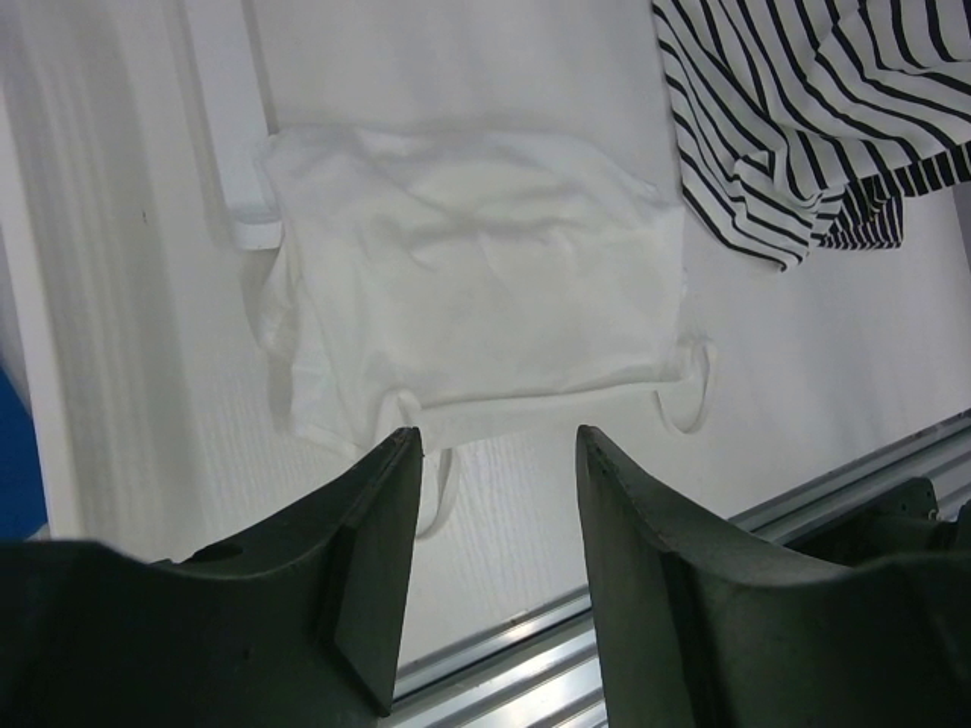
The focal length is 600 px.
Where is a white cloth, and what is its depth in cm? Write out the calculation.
Position in the image: (474, 284)
Opposite edges: (471, 131), (471, 440)
Apparent size = 440 - 131 = 309 px
Real size ≈ 20.0 cm
Distance from the camera = focal length * real size / apparent size = 600 * 20.0 / 309 = 38.8 cm
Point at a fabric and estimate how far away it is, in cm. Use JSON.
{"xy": [804, 102], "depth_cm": 43.4}
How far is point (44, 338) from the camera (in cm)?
28.0
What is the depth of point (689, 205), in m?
0.460
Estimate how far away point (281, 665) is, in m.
0.061
